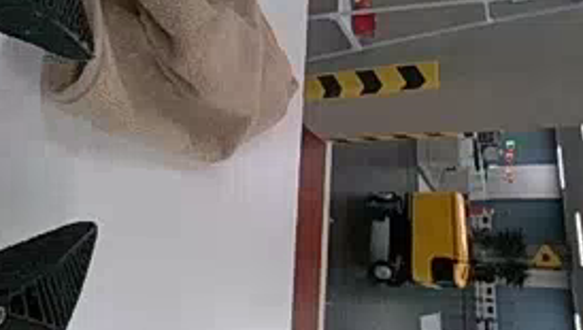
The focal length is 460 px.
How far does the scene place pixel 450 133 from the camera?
2.640m

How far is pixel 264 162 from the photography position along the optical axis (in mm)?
461

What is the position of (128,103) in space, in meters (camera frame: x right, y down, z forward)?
(-0.093, -0.035, 0.257)

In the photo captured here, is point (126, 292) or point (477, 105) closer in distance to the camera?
point (126, 292)

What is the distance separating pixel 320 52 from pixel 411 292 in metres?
4.135

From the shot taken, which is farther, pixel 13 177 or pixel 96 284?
pixel 96 284

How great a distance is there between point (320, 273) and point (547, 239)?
12.075 meters

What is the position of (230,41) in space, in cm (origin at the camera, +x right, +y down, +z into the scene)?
(-4.4, -9.0, 32.9)

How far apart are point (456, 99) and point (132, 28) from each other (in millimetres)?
2104

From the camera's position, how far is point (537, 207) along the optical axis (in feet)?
42.434

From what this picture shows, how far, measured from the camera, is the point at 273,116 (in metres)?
0.430

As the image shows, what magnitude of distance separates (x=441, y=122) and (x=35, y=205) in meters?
2.458

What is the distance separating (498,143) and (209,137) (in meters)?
11.579

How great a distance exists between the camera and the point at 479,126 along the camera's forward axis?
8.233 feet

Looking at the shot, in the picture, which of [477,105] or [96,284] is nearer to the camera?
[96,284]

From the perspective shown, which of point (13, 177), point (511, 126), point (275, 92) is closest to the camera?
point (13, 177)

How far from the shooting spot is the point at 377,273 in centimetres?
386.6

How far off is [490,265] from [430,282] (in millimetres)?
10816

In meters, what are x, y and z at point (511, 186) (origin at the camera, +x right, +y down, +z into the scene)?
(6.062, 0.568, 13.151)

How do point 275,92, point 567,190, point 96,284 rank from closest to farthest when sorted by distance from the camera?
point 96,284 → point 275,92 → point 567,190

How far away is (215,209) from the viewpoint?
383mm

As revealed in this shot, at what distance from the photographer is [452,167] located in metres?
6.811

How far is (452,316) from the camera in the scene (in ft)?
28.788
